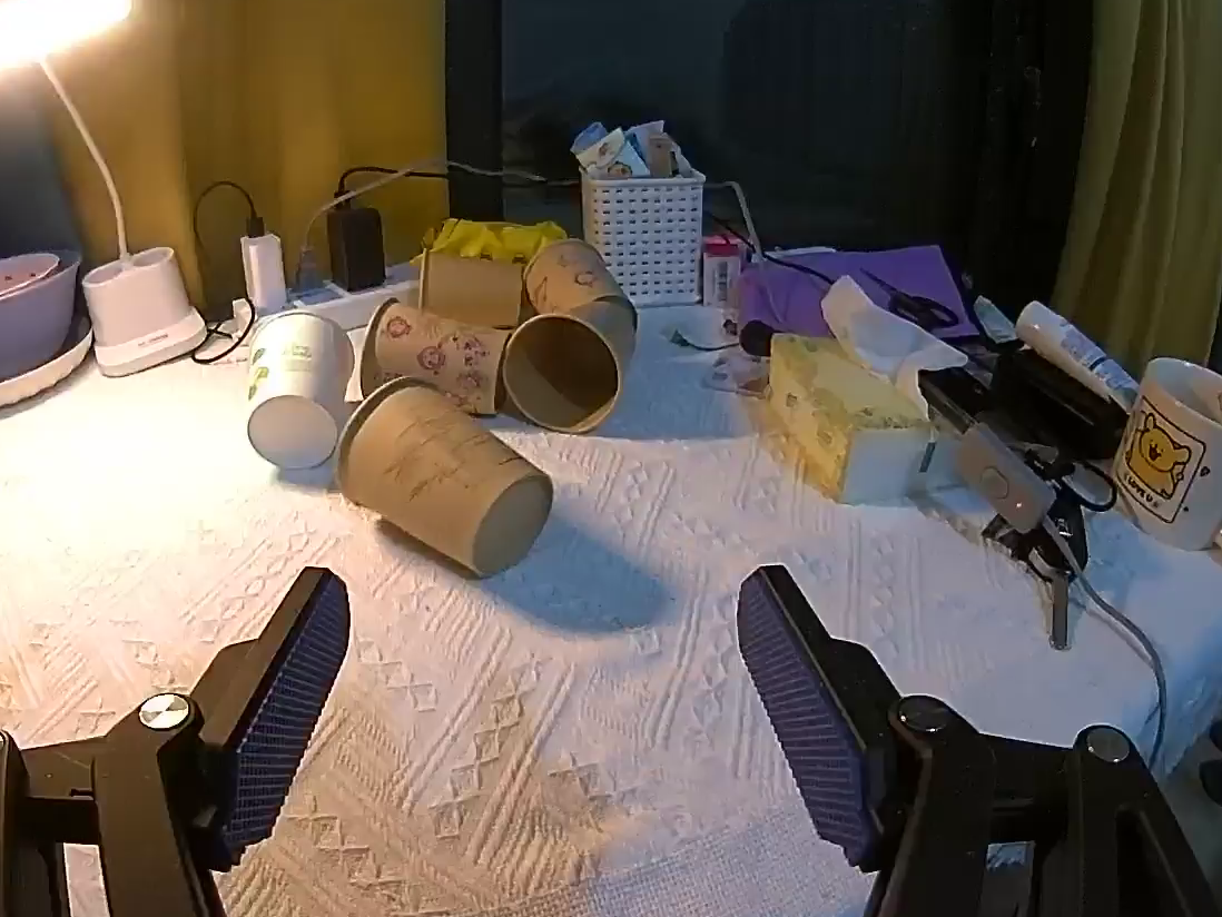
1. I need the length of the brown paper cup at (x=413, y=461). Round it.
10 cm
2. Tell me how wide the brown paper cup at (x=413, y=461) is. Round it.
6 cm
3. The basket or the tissue box at (x=858, y=441), which one's closer?
the tissue box
4. Can you tell how far the brown paper cup at (x=413, y=461) is from the camera? Round it.
29 cm
5. What's the distance to the desk lamp from the camera position? Round it.
52 cm
